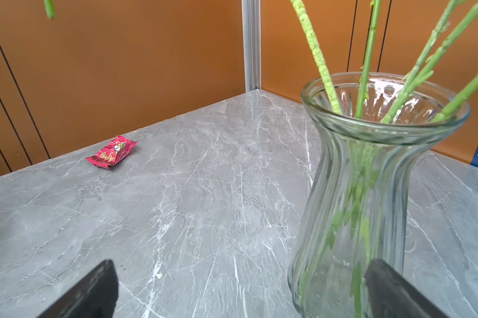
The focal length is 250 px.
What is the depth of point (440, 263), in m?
0.295
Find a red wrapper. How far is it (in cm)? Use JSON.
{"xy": [116, 150], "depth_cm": 51.1}
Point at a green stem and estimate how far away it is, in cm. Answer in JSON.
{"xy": [447, 111], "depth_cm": 14.0}
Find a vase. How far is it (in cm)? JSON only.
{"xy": [353, 227], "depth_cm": 18.5}
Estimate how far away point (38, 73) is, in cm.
54.0
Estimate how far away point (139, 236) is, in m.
0.349
